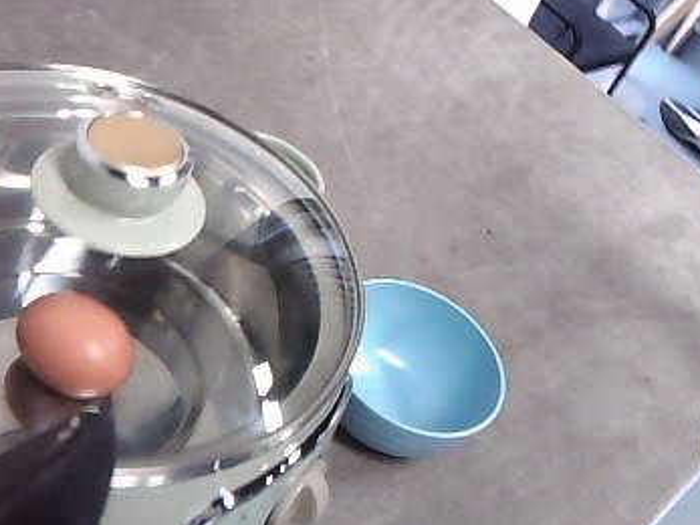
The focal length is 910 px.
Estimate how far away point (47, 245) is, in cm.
46.5
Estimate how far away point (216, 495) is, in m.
0.355
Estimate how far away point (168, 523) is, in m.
0.349
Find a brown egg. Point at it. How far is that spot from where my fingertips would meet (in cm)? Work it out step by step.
Where the fingertips would meet: at (413, 428), depth ≈ 13.3 cm
Brown egg: at (79, 348), depth ≈ 41.5 cm
Ahead = object depth - fingertip depth = 41.5 - 13.3 = 28.2 cm
Right of the fingertips ≈ -15.1 cm
Down from the fingertips ≈ 2.1 cm
Total distance = √(ahead² + right² + down²) = √(28.2² + (-15.1)² + 2.1²) = 32.1 cm
